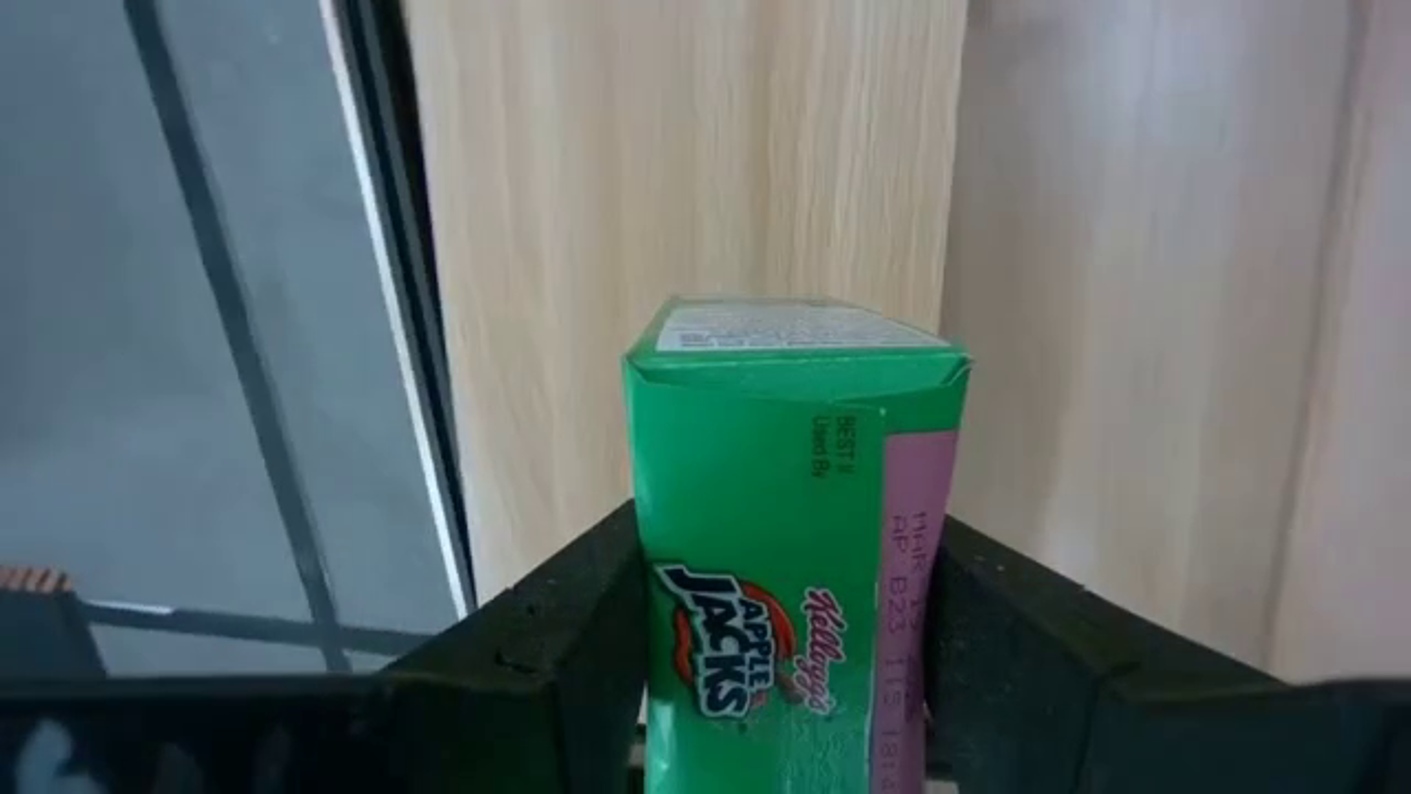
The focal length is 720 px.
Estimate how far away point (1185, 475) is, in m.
0.279
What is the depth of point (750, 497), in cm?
8.1
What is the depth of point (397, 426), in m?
1.390
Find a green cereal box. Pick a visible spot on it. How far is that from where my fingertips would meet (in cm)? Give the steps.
Where the fingertips would meet: at (777, 528), depth: about 11.0 cm
Green cereal box: at (796, 395), depth: about 7.7 cm
Ahead = object depth - fingertip depth = 7.7 - 11.0 = -3.3 cm
Right of the fingertips: about -0.1 cm
Down from the fingertips: about -2.0 cm
Total distance = sqrt(ahead^2 + right^2 + down^2) = sqrt((-3.3)^2 + (-0.1)^2 + (-2.0)^2) = 3.9 cm
